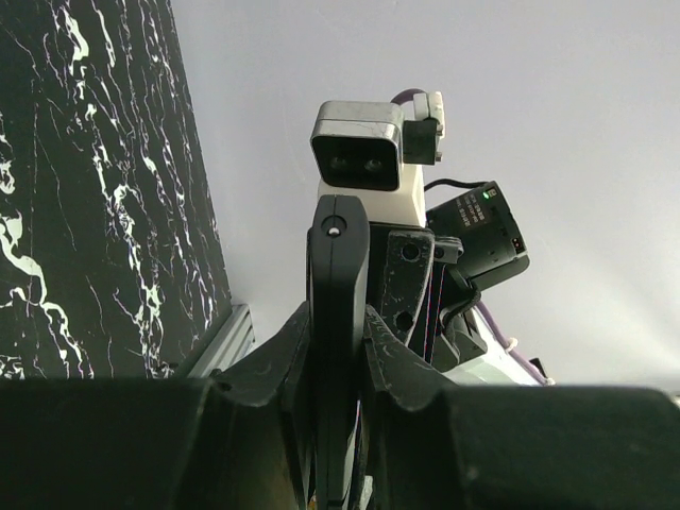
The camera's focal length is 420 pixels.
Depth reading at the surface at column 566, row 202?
72.0 cm.
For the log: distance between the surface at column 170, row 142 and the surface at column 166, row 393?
56.5 cm.
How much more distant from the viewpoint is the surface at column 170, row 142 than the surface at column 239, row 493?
48.5 cm.
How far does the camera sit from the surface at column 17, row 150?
28.7 cm.
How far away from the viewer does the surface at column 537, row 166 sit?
70.5 cm.
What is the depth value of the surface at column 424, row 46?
65.8 cm.
